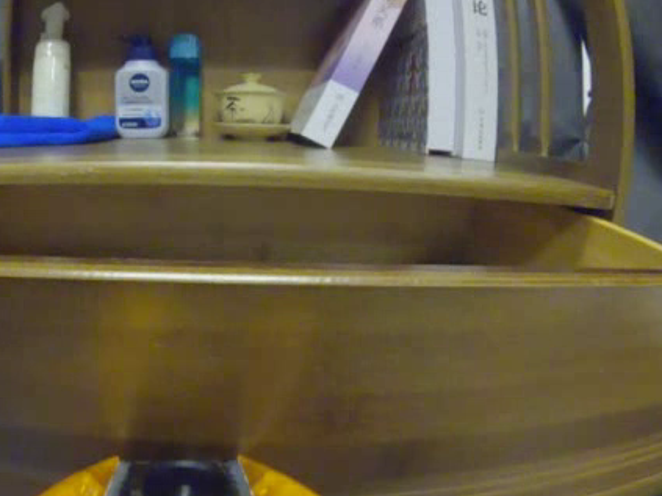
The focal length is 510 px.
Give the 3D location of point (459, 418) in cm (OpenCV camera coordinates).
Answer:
(4.4, 6.0, 15.0)

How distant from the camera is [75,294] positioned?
0.379 ft

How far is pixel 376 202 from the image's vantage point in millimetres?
413

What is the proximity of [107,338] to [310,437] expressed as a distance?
6.8 centimetres

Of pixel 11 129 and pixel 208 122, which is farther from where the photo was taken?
pixel 208 122

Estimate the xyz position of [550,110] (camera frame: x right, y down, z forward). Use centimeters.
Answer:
(19.6, -13.2, 38.8)

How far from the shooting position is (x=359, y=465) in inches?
5.82

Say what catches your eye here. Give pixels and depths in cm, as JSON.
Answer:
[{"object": "drawer", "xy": [213, 362], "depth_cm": 12.8}, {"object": "blue cloth", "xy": [35, 132], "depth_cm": 41.6}, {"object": "wooden counter", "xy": [219, 166], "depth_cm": 25.6}]

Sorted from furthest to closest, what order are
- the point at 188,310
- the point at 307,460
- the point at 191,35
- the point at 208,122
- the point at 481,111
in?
the point at 208,122, the point at 191,35, the point at 481,111, the point at 307,460, the point at 188,310

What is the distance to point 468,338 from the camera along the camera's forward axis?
0.463ft

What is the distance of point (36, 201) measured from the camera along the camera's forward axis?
1.145 ft

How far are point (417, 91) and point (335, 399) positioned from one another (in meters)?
0.428

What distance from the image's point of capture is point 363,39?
431 millimetres

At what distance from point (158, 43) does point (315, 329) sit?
1.837 ft

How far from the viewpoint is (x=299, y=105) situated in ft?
1.914

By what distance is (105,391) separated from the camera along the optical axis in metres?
0.124

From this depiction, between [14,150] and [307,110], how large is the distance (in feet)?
0.919

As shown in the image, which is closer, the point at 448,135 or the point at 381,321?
the point at 381,321
